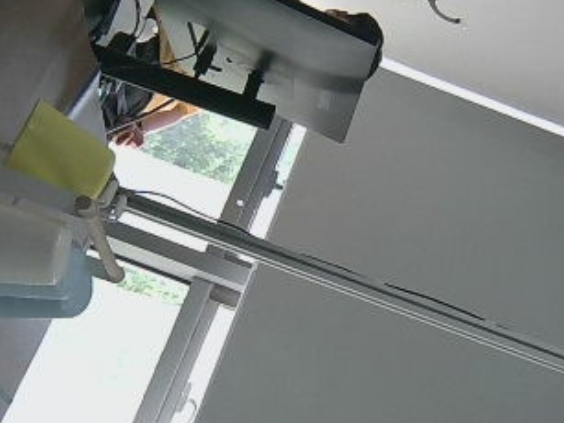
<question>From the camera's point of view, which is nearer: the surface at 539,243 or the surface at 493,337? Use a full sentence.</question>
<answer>Of the two, the surface at 539,243 and the surface at 493,337, the one nearest the camera is the surface at 493,337.</answer>
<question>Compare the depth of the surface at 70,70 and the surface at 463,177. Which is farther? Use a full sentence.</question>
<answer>In terms of distance to the camera, between the surface at 70,70 and the surface at 463,177 the larger belongs to the surface at 463,177.</answer>
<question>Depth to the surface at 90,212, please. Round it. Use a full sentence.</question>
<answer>The distance from the camera to the surface at 90,212 is 0.7 meters.</answer>
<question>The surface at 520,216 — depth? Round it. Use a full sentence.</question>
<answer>The surface at 520,216 sits 2.9 meters from the camera.</answer>
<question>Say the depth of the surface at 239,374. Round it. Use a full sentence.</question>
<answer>The picture puts the surface at 239,374 at a depth of 2.6 meters.</answer>
